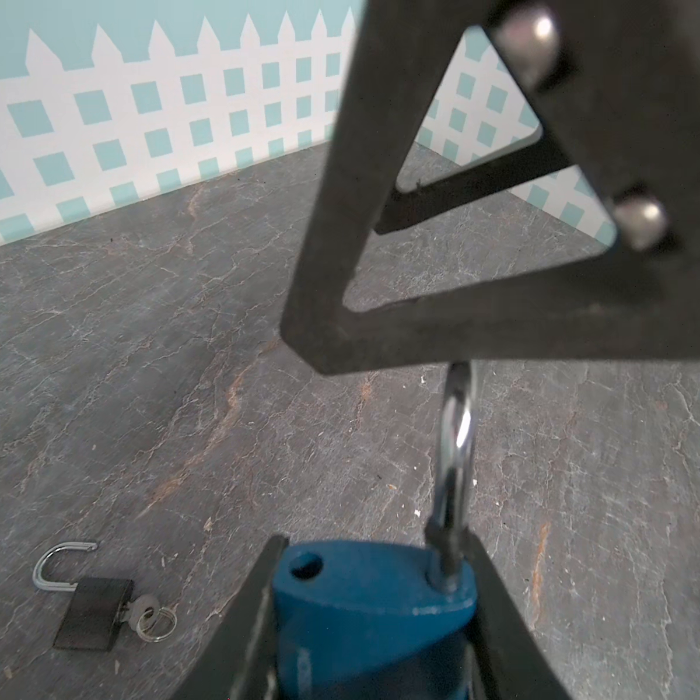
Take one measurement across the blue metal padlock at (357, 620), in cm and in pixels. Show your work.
Actual size ≈ 3.5 cm
Edge pixels: (277, 620), (469, 620)
Size in pixels = 469 − 277 = 192 px
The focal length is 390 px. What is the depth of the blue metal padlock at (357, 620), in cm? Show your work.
Distance = focal length × actual size / size in pixels = 390 × 3.5 / 192 = 7.1 cm
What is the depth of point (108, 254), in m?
0.418
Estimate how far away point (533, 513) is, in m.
0.293
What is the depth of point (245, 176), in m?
0.552
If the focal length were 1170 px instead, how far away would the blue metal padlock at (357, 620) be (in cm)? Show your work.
Distance = focal length × actual size / size in pixels = 1170 × 3.5 / 192 = 21.3 cm
